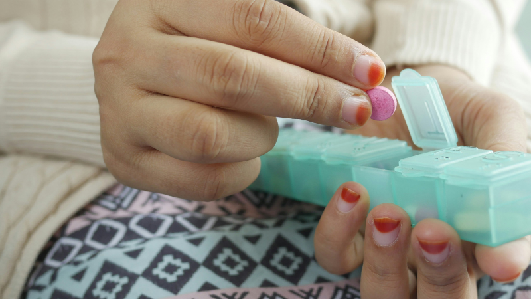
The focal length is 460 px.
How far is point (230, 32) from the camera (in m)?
0.141
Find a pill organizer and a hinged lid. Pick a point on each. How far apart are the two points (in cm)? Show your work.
Pill organizer: at (421, 173), depth ≈ 14.0 cm
Hinged lid: at (424, 110), depth ≈ 17.0 cm
Gap across the image ≈ 2.3 cm
Depth gap = 17.0 − 14.0 = 3.0 cm
Total distance = √(gap across the image² + depth gap²) = √(2.3² + 3.0²) = 3.8 cm
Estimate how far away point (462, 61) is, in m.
0.234
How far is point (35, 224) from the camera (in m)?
0.184
